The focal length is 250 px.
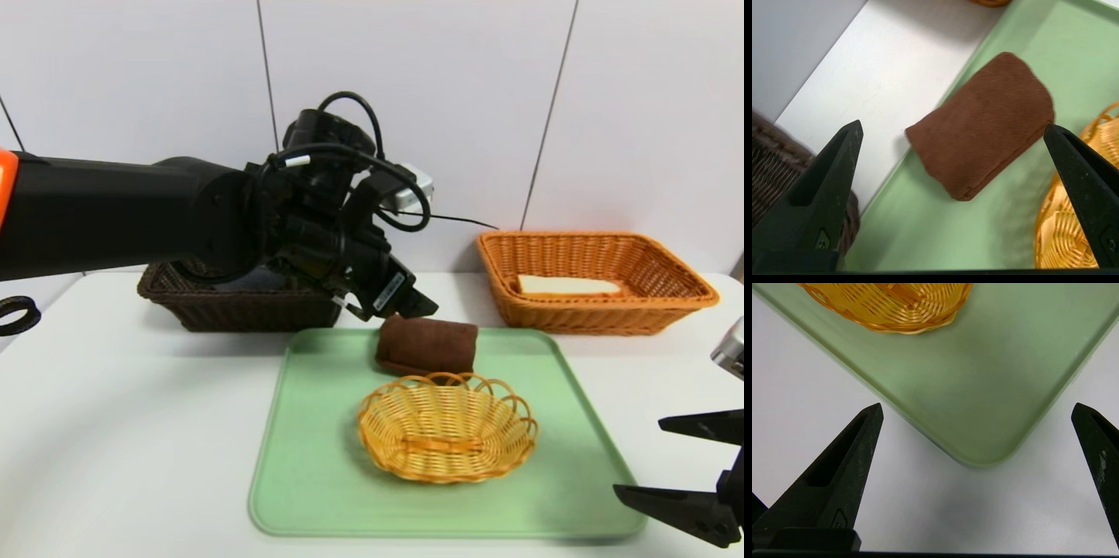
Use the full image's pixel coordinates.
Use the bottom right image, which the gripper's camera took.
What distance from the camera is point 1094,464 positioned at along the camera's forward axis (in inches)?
3.62

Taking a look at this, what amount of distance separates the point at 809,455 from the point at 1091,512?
0.800 feet

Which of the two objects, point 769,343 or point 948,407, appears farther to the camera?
point 769,343

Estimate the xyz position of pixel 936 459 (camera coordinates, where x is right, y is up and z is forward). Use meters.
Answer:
(0.002, -0.033, 0.212)

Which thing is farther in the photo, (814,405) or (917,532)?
(814,405)

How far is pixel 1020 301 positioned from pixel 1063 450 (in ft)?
0.454

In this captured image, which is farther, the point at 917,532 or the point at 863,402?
the point at 863,402

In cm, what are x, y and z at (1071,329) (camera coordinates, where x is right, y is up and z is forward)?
(12.0, 8.0, 20.8)

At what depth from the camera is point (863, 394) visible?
0.759 ft

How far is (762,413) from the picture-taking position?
0.245 meters

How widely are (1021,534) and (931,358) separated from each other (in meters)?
0.167

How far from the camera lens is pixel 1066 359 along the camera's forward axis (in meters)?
0.204

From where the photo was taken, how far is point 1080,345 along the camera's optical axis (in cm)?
20.4

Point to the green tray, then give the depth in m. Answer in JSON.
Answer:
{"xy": [983, 398], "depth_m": 0.211}

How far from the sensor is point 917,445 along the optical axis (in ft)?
0.709

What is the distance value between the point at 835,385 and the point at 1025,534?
210mm

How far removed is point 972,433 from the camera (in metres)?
0.209

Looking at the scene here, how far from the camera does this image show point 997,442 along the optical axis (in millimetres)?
204
